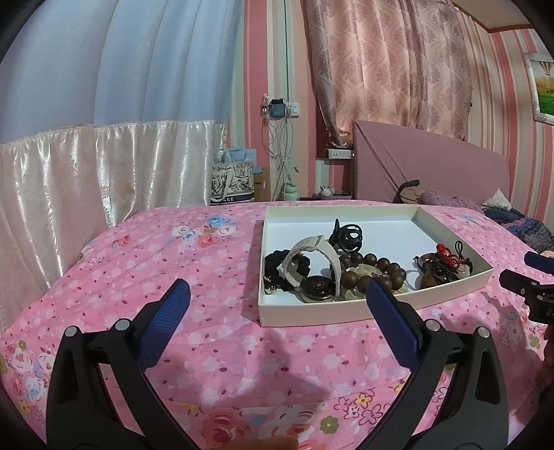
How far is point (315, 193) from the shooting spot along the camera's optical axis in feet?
4.505

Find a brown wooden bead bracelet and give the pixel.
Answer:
(372, 270)

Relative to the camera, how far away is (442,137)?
3.788 ft

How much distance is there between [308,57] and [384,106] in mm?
576

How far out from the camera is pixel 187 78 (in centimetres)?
56.5

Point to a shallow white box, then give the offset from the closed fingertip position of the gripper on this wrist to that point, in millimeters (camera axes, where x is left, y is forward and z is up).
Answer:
(312, 313), offset (-32, 48, -49)

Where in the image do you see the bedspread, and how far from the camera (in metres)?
[173,263], 0.269 metres

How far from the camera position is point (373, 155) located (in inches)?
45.98

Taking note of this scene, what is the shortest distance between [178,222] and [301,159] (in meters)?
1.039

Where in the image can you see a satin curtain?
(69,180)

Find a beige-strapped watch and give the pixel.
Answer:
(317, 273)

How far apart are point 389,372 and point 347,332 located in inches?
2.37

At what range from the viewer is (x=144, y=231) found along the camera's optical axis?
1.164 feet

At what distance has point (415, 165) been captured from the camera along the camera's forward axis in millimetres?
1181

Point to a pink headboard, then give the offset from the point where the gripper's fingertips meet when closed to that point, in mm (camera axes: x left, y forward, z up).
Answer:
(433,169), offset (-1106, 1054, 394)

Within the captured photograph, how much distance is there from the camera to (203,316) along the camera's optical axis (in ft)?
0.641

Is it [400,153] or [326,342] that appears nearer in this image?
[326,342]

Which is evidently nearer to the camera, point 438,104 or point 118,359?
point 118,359

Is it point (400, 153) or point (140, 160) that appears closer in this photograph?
point (140, 160)

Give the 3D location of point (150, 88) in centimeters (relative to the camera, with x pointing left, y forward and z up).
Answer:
(33.7, 41.5, 35.1)

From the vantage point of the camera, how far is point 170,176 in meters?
0.631

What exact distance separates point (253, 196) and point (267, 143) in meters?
0.437

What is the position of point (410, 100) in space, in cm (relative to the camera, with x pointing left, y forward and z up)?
(-90.9, 107.8, 81.9)
